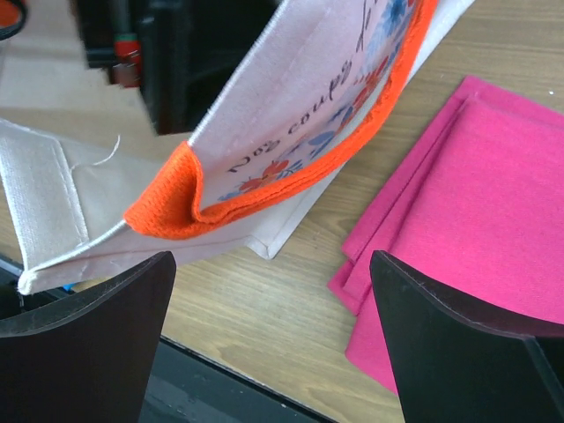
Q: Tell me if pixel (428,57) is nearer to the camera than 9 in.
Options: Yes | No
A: No
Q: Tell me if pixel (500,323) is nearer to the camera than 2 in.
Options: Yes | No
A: No
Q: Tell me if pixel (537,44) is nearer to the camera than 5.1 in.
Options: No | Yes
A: No
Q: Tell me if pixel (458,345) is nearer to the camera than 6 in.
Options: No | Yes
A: Yes
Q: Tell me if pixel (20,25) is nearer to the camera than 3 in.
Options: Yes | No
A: No
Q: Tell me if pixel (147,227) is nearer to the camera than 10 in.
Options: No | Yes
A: Yes
